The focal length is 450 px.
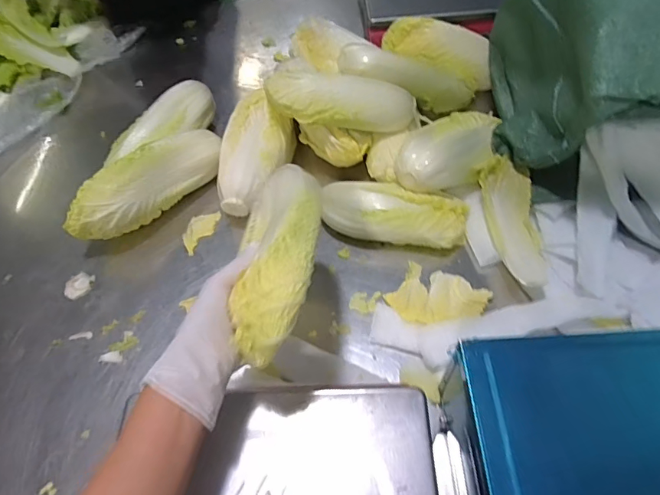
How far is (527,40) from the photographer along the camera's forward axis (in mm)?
670

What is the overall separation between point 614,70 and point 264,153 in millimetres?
451

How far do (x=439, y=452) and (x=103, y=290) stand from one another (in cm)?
49.4

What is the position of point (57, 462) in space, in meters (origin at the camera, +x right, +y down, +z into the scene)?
(-0.313, 0.247, 0.521)

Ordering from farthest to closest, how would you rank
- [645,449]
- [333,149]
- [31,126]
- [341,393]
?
1. [31,126]
2. [333,149]
3. [341,393]
4. [645,449]

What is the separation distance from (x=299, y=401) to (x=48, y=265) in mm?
458

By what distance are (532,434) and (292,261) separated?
0.240 meters

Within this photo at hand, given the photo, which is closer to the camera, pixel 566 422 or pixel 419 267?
pixel 566 422

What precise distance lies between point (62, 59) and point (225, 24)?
344 millimetres

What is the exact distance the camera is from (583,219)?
0.596m

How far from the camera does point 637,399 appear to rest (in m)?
0.367

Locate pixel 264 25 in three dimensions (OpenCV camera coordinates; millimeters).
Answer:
(-142, -479, 979)

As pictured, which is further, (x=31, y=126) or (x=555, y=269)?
(x=31, y=126)

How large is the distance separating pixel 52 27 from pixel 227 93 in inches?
16.78

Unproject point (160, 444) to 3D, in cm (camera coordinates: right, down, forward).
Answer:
(-12.4, 14.3, 33.0)

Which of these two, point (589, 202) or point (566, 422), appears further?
point (589, 202)

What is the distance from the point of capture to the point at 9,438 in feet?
1.754

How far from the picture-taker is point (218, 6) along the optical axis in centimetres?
106.5

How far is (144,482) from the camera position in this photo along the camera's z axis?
1.031 ft

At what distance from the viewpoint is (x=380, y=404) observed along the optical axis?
432 mm

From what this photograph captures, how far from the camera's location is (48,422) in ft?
1.783

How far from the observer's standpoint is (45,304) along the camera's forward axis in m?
0.629

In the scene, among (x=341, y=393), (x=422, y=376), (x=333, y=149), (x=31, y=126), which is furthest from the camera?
(x=31, y=126)
